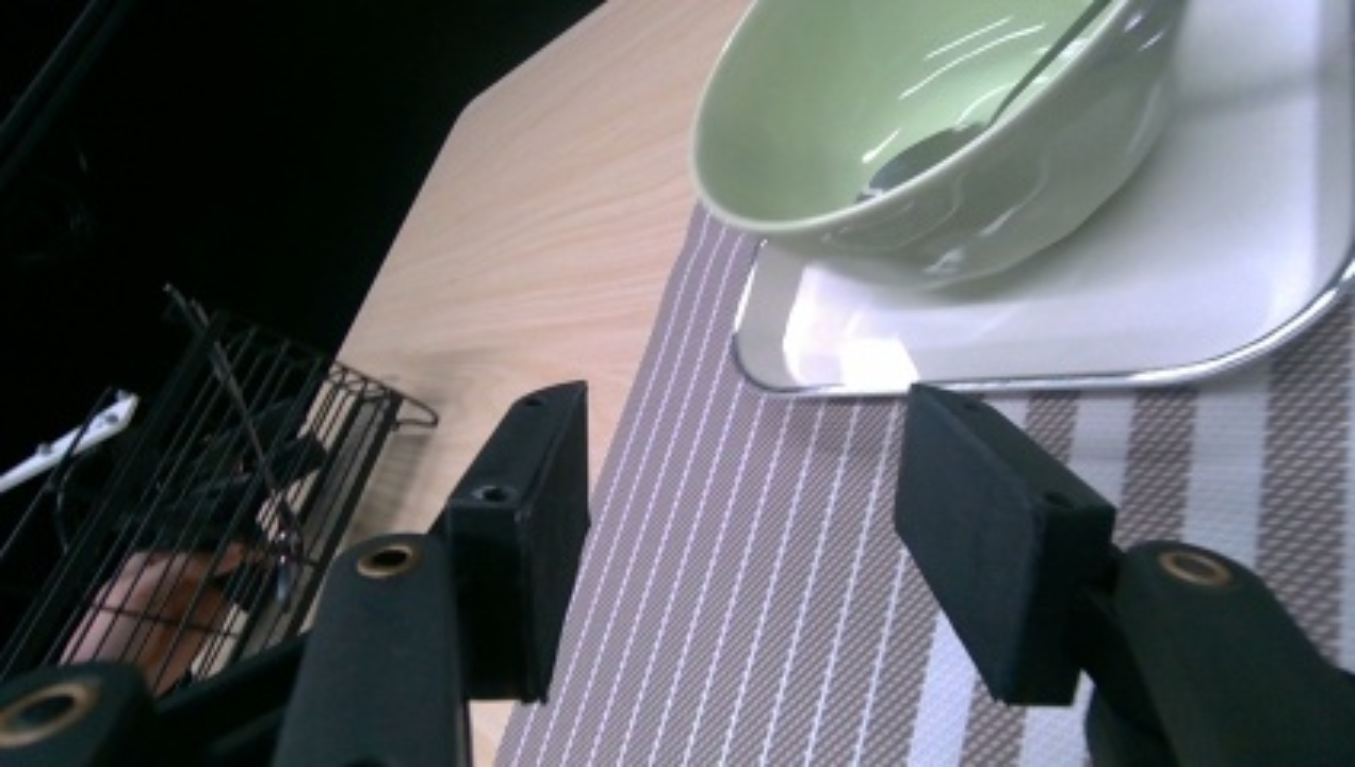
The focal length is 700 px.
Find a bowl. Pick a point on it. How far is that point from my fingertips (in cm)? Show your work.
Where the fingertips would meet: pixel (731, 437), depth ~ 11.2 cm
Bowl: pixel (854, 75), depth ~ 21.3 cm
Ahead = object depth - fingertip depth = 21.3 - 11.2 = 10.1 cm
Right of the fingertips ~ 4.7 cm
Down from the fingertips ~ -10.4 cm
Distance = sqrt(ahead**2 + right**2 + down**2) = sqrt(10.1**2 + 4.7**2 + (-10.4)**2) = 15.2 cm
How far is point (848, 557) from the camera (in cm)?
18.4
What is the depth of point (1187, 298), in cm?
15.0
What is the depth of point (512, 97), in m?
0.624
